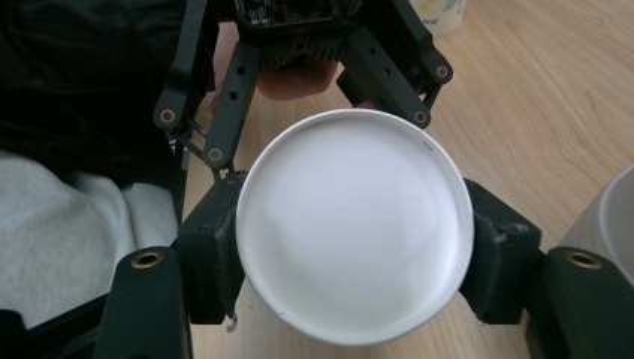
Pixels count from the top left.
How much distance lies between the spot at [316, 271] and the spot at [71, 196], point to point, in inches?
11.2 inches
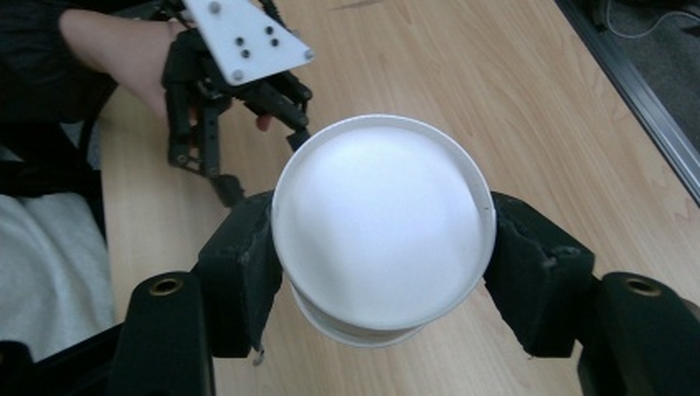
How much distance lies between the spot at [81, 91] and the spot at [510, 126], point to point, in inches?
16.9 inches
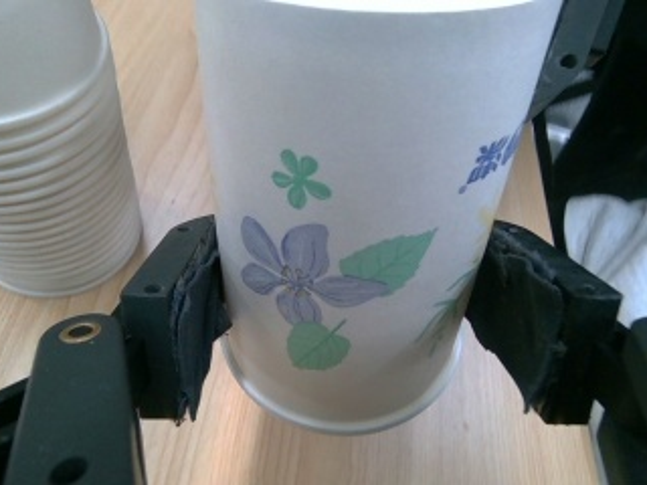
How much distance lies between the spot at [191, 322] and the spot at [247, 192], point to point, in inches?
1.1 inches
